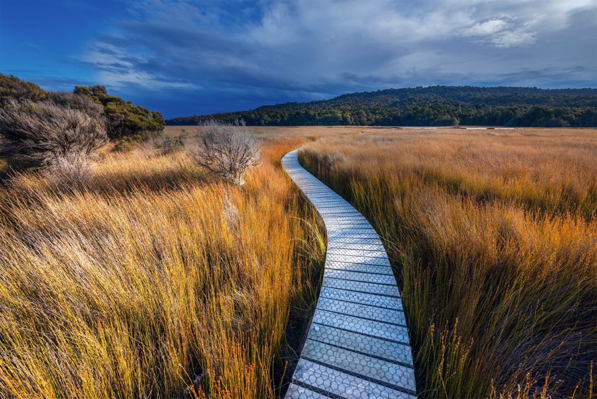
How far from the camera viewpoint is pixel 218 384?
1408 millimetres

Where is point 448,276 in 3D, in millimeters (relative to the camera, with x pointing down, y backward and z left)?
(894, -2602, -1738)

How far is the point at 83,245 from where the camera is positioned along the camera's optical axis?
2.72 metres

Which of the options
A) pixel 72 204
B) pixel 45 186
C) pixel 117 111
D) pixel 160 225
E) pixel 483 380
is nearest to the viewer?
pixel 483 380

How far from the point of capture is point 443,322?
204cm

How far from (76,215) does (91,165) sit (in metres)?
4.57

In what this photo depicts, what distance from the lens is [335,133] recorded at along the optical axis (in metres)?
30.0

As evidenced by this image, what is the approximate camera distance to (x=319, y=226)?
4.48 m

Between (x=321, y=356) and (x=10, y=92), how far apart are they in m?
15.9

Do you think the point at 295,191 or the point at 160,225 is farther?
the point at 295,191

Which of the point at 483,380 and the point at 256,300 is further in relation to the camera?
the point at 256,300

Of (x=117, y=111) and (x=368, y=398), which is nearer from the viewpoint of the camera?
(x=368, y=398)

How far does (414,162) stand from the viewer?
782cm

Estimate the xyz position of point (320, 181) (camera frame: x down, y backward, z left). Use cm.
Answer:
(-66, -841, -84)

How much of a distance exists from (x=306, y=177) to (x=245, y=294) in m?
6.94

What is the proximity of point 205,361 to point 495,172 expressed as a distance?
7.72 m

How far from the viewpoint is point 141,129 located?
39.4 ft

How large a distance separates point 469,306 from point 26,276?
4.04 m

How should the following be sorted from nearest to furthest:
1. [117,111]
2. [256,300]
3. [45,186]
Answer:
[256,300]
[45,186]
[117,111]

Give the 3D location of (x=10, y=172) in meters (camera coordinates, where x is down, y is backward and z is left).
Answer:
(-0.82, -6.88, 8.85)

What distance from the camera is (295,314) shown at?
100 inches

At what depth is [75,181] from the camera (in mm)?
5648

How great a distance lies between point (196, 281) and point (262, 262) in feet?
2.48
